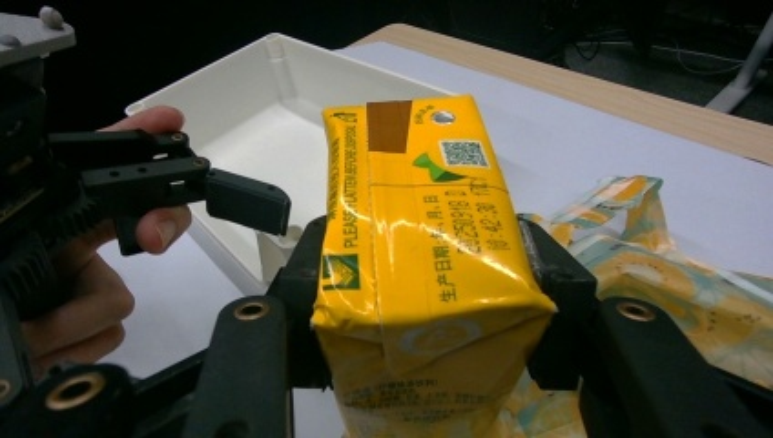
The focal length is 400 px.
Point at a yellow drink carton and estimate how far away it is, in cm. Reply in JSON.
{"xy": [432, 309], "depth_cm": 6.1}
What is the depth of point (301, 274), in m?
0.07
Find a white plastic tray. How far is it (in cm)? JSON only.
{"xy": [254, 99], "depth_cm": 49.1}
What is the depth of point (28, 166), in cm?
14.2
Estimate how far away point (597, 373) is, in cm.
6.8
